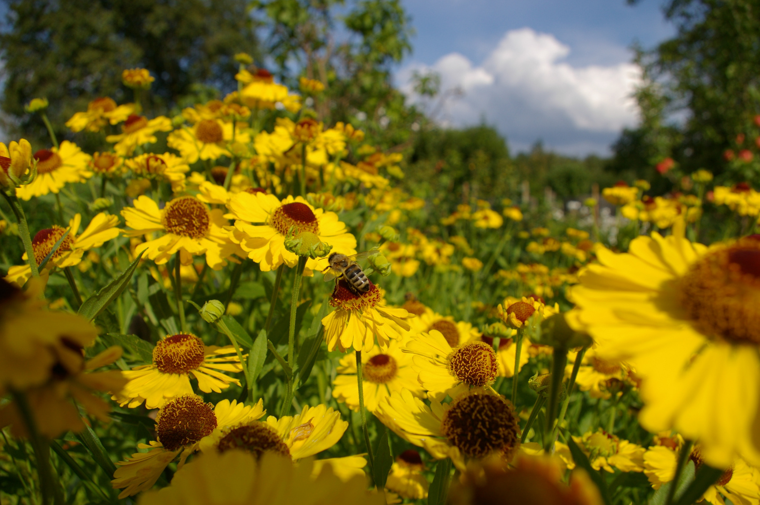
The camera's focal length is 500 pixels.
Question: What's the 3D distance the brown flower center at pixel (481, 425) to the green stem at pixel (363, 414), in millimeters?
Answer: A string stretched from the brown flower center at pixel (481, 425) to the green stem at pixel (363, 414) would measure 37 mm.

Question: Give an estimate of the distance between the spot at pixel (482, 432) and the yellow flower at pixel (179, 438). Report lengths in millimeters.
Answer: A straight line from the spot at pixel (482, 432) to the yellow flower at pixel (179, 438) would be 88 mm long.

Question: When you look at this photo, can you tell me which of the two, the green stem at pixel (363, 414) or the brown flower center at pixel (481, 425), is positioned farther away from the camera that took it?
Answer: Checking the green stem at pixel (363, 414) against the brown flower center at pixel (481, 425), the farther from the camera turns out to be the green stem.

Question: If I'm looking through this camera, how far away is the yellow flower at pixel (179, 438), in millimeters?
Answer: Along the camera's viewing axis, the yellow flower at pixel (179, 438) is 147 mm out.

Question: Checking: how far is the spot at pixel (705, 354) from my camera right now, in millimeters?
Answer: The camera is separated from the spot at pixel (705, 354) by 98 mm.

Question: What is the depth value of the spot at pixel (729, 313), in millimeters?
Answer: The distance between the lens and the spot at pixel (729, 313) is 98 mm.

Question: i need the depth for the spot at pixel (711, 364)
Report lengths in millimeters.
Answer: The spot at pixel (711, 364) is at a depth of 96 mm.

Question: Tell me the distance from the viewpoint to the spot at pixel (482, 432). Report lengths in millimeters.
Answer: The spot at pixel (482, 432) is at a depth of 125 mm.

